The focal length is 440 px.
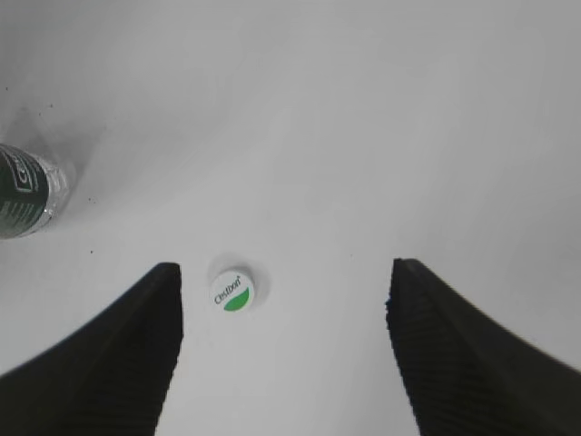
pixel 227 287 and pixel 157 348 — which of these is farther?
pixel 227 287

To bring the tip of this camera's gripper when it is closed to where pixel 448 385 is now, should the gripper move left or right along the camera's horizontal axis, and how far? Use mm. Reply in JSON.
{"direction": "right", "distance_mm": 30}

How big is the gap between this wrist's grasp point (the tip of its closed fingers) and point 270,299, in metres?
0.192

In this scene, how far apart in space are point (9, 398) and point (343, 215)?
0.258 metres

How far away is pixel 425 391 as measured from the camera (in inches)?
3.82

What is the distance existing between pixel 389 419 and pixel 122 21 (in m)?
0.328

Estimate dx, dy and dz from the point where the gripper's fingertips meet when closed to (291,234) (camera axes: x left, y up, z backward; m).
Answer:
(-0.001, 0.002, -0.188)

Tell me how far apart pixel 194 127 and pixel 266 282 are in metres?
0.118

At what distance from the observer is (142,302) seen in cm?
9.4

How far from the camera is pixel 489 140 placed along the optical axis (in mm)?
314

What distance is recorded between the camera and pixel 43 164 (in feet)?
0.926

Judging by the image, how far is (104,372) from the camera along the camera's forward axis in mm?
73

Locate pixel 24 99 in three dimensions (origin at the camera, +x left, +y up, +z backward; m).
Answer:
(0.181, 0.069, -0.303)

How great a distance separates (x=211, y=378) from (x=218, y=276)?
0.071 m

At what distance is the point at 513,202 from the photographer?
313 mm

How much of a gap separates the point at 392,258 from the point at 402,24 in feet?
0.537

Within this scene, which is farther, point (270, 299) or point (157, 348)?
point (270, 299)

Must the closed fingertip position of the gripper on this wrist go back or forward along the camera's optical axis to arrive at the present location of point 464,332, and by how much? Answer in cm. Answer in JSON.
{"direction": "back", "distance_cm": 3.9}

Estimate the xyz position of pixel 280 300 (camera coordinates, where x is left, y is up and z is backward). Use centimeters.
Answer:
(0.9, -6.8, -30.8)

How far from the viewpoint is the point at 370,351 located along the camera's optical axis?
12.12 inches

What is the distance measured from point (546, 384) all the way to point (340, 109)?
262mm

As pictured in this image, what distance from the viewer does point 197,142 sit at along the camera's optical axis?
1.011 feet

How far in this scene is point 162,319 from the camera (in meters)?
0.103

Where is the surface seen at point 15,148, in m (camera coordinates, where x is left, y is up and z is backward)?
(0.168, 0.032, -0.273)

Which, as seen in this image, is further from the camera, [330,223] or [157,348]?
[330,223]
